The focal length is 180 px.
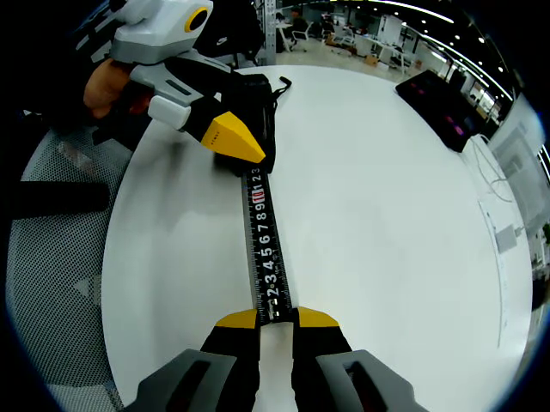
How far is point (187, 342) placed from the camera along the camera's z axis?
114 mm

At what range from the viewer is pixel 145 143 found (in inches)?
8.80

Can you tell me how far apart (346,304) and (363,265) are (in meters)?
0.036

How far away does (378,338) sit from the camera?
4.38 inches

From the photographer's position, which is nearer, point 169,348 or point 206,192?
point 169,348

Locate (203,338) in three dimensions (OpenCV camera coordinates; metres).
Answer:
(-0.059, 0.097, 0.117)

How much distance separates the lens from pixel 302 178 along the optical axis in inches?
6.95

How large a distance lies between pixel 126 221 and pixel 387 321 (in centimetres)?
28.9

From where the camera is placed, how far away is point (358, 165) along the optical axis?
182mm

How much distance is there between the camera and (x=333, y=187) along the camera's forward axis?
17.1 centimetres

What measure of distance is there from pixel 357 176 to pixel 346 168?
0.014 metres

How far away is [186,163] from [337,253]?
0.194 metres

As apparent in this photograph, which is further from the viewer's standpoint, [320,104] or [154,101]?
[320,104]

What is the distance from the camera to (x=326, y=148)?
193 millimetres

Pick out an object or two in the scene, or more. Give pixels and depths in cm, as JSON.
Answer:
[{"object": "blade", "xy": [263, 231], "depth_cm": 12.8}]

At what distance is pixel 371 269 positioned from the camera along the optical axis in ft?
0.449

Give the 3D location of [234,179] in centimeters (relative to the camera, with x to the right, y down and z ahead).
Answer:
(-4.3, -4.0, 18.1)

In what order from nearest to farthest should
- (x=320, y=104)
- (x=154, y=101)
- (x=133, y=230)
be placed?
1. (x=154, y=101)
2. (x=133, y=230)
3. (x=320, y=104)
